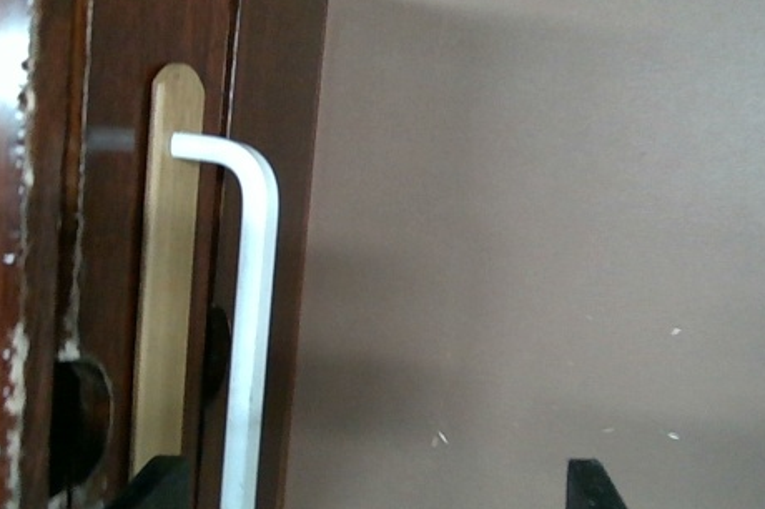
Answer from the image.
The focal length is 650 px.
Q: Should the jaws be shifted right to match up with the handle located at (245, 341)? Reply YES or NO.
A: NO
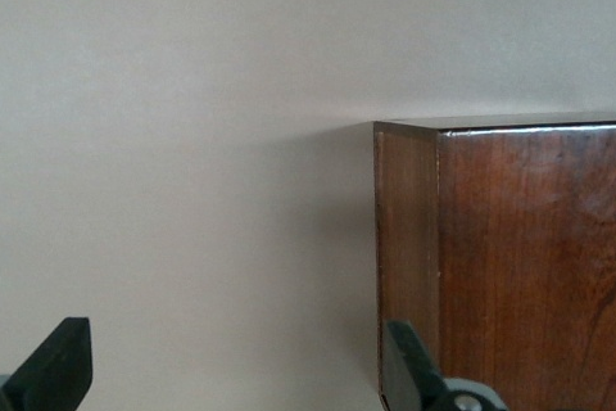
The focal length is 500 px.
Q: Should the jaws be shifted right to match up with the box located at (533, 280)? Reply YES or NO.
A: YES
